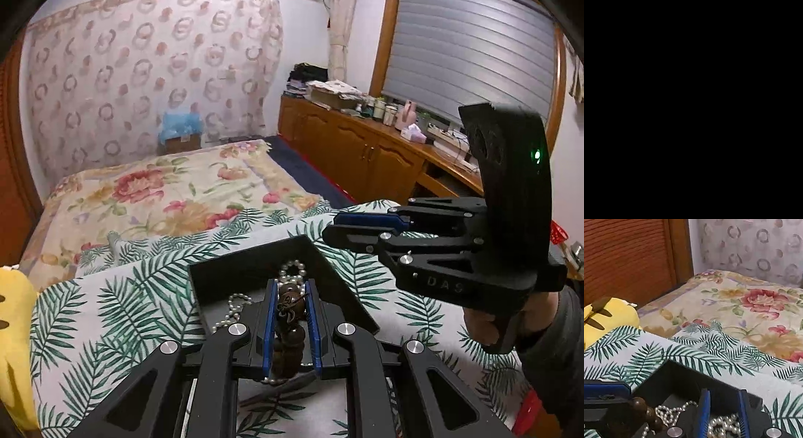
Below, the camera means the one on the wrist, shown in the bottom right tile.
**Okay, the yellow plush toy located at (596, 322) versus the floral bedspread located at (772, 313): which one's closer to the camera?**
The yellow plush toy is in front.

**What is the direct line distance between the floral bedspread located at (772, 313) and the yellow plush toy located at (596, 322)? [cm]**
Close to 81.6 cm.

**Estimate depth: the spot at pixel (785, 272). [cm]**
Around 175.7 cm.

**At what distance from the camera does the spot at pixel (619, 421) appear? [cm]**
I'd estimate 11.7 cm.

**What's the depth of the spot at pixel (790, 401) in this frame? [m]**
The spot at pixel (790, 401) sits about 0.209 m away.

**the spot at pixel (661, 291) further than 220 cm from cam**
Nope

